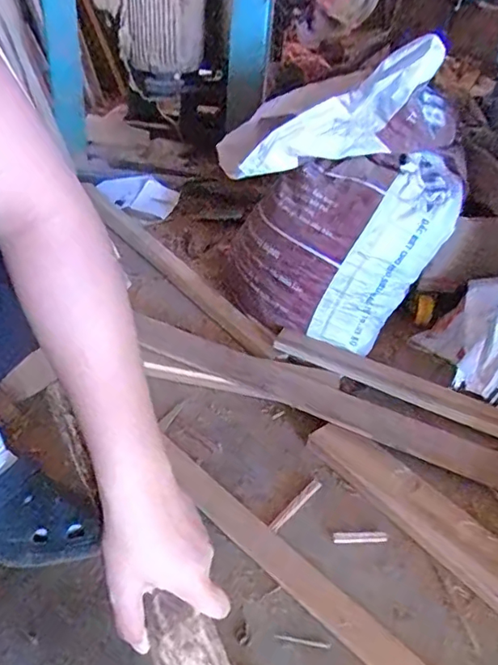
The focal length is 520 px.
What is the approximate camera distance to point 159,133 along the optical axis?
1.654 metres

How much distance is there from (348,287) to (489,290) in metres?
0.236

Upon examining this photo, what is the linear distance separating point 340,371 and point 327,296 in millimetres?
121

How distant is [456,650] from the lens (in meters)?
0.516

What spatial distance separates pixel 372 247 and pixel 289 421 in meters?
0.297

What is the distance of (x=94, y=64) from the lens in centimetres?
171.3

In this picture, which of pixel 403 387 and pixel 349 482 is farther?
pixel 403 387

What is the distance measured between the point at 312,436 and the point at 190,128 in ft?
4.047

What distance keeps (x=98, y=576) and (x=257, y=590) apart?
0.553ft

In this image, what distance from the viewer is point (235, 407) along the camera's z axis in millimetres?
782

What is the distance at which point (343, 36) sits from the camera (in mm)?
1954

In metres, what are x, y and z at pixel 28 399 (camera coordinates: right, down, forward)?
(-0.296, 0.090, 0.702)

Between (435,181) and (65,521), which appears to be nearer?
(65,521)

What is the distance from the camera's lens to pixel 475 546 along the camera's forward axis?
23.70 inches

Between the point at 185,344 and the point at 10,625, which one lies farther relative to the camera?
the point at 185,344

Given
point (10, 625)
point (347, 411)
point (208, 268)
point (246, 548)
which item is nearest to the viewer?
point (10, 625)

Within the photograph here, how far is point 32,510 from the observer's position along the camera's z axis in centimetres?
51.8

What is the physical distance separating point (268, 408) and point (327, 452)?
0.377 feet

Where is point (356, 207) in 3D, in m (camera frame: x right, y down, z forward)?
(0.163, -0.189, 0.791)

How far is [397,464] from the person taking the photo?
2.253 ft

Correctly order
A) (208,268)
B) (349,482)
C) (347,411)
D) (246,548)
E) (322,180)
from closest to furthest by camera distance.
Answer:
(246,548) → (349,482) → (347,411) → (322,180) → (208,268)

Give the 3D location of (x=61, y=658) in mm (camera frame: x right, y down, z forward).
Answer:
(-177, 309, 495)

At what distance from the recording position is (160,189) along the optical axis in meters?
1.315
